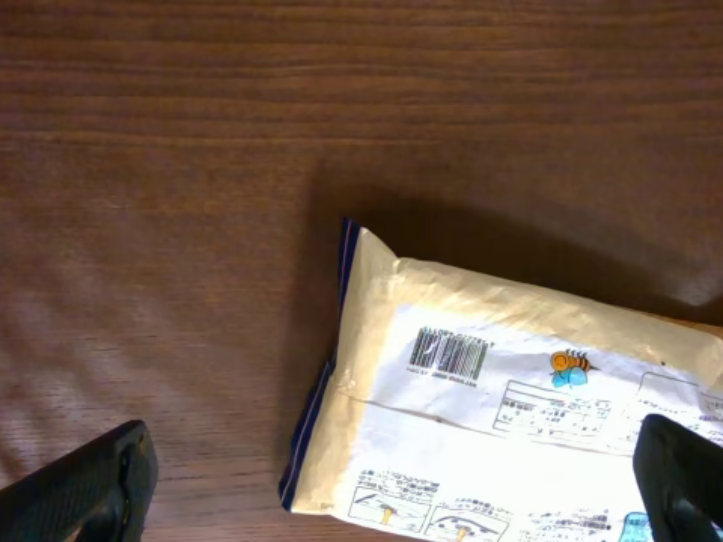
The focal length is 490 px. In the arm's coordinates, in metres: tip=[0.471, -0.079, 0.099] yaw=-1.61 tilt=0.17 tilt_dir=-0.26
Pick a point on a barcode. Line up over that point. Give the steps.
Barcode: at (449, 353)
Where the gripper would land: (389, 309)
Error right in the picture ≈ 0.022 m
Error up in the picture ≈ -0.016 m
Picture right, in the arm's axes = (cos(yaw), sin(yaw)) = (cos(-1.61), sin(-1.61)) = (-0.039, -0.999)
Picture up, in the arm's axes = (-sin(yaw), cos(yaw)) = (0.999, -0.039)
Move = error right × picture right + error up × picture up = 0.022 × (-0.039, -0.999) + (-0.016) × (0.999, -0.039) = (-0.017, -0.021) m
Goal = tip + move = (0.471, -0.079) + (-0.017, -0.021) = (0.454, -0.100) m
Distance to move = √((-0.017)² + (-0.021)²) = 0.027 m
Lined up before moving (within 0.02 m)? 0.027 ≥ 0.02, so no
